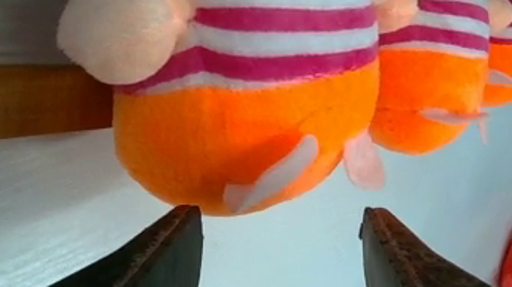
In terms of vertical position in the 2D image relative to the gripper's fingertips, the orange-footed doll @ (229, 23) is further up.
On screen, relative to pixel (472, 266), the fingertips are higher.
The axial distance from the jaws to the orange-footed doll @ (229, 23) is 0.033m.
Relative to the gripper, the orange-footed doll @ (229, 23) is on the left.
